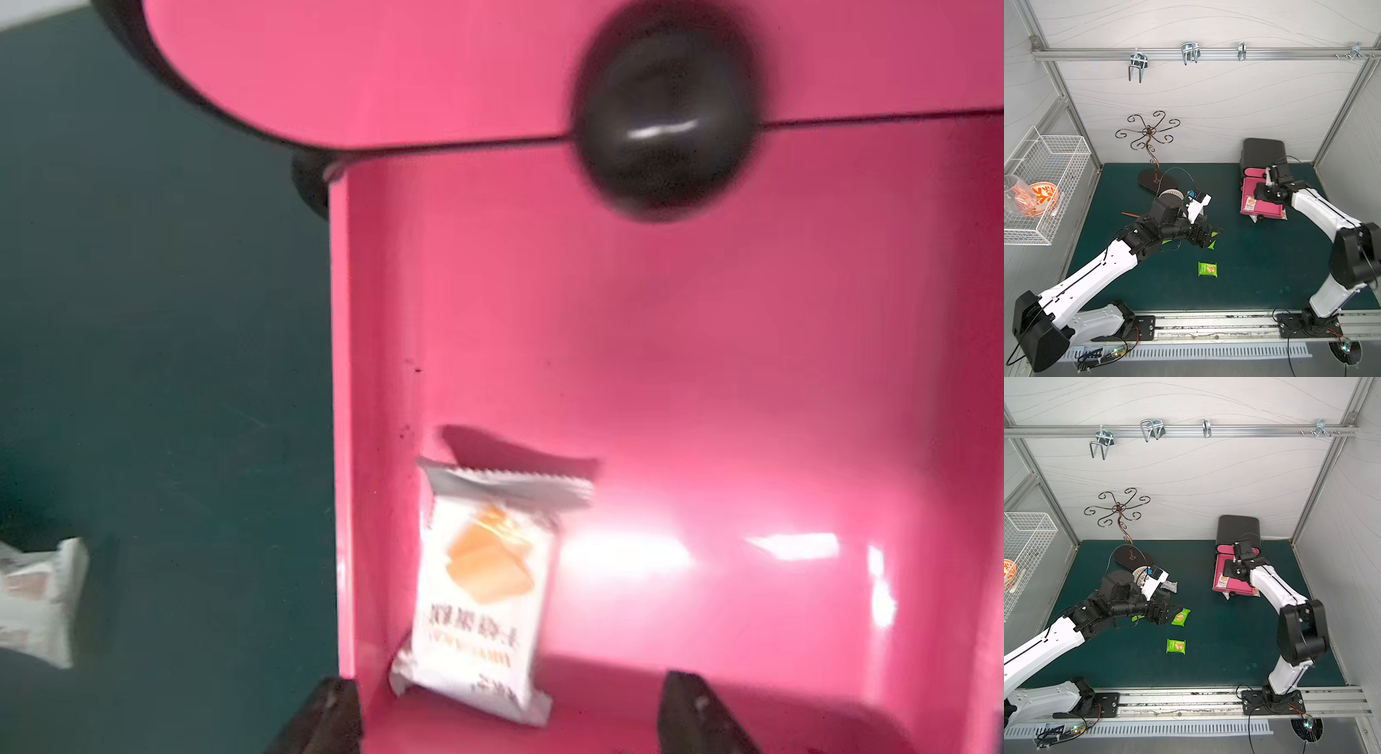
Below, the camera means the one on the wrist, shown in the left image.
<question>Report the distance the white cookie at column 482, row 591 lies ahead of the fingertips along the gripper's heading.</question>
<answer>Roughly 73 mm.</answer>
